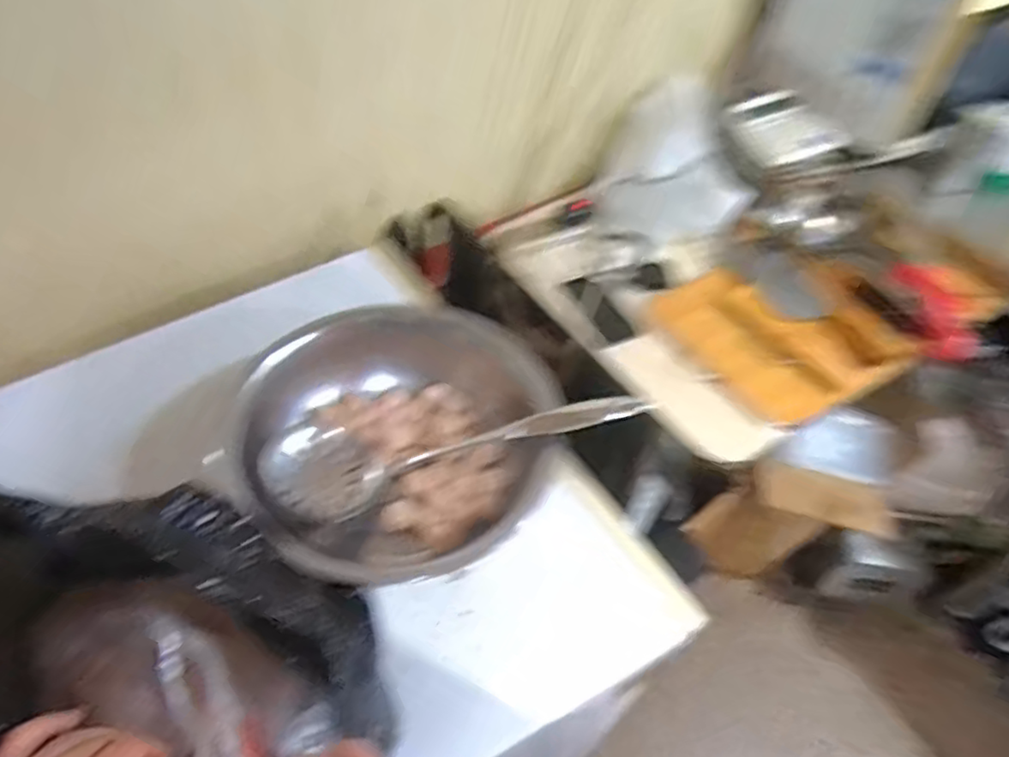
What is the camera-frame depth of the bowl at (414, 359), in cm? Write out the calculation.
Opposite edges: (227, 447), (558, 447)
Physical span across the line of sight ≈ 33.7 cm
Span in pixels = 558 - 227 = 331 px
Focal length ≈ 660 px
Distance from the camera = focal length * physical span / span in pixels = 660 * 33.7 / 331 = 67.2 cm
